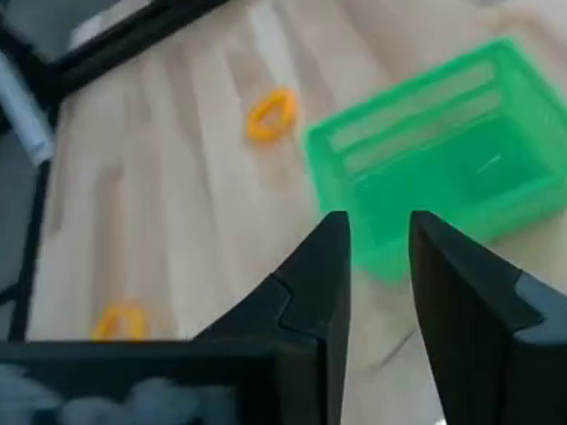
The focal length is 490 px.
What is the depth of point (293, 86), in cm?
46.6
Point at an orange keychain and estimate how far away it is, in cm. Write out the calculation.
Position in the image: (264, 133)
Opposite edges: (250, 136), (294, 100)
Span in pixels = √((294 − 250)² + (136 − 100)²) = 57 px
True span ≈ 5.2 cm
Depth = focal length × true span ÷ span in pixels = 490 × 5.2 ÷ 57 = 44.7 cm
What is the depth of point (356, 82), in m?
0.434
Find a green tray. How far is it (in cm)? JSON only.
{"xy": [466, 146], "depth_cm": 34.5}
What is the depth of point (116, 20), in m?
0.693
